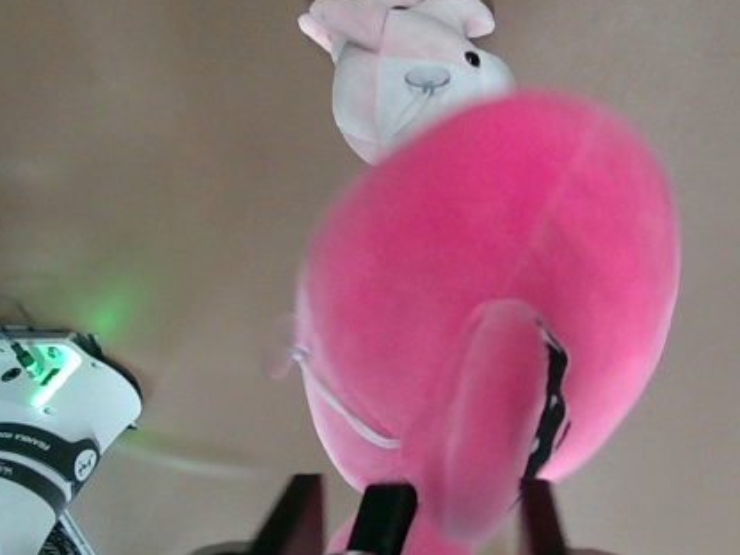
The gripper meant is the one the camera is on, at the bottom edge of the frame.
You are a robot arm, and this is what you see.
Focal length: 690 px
Whether the small pale pink puppy plush at (x=401, y=59) is to the gripper's right. Write 1 for yes and 0 for no.
0
If the hand keeps moving straight where it points, how far until the fingertips are level with the small pale pink puppy plush at (x=401, y=59)?
337mm
As viewed from the wrist camera, by how much is the small pale pink puppy plush at (x=401, y=59) above or below the gripper's line?
190mm up
